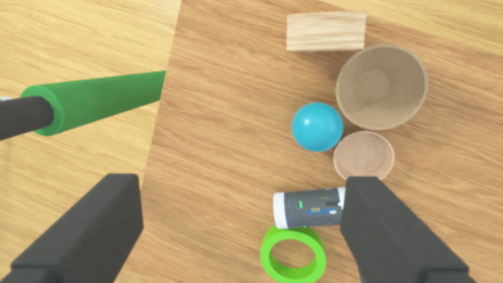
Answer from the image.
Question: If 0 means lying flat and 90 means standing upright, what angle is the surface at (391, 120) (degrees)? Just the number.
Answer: 59

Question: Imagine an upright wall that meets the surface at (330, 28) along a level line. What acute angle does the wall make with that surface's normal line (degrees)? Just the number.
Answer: 0

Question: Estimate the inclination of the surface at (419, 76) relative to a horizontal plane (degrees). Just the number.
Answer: 61

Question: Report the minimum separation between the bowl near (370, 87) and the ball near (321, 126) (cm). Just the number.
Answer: 0.5

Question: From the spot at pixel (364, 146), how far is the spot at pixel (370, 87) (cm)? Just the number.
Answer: 8.3

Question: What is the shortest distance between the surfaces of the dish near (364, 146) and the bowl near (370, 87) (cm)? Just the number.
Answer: 1.5

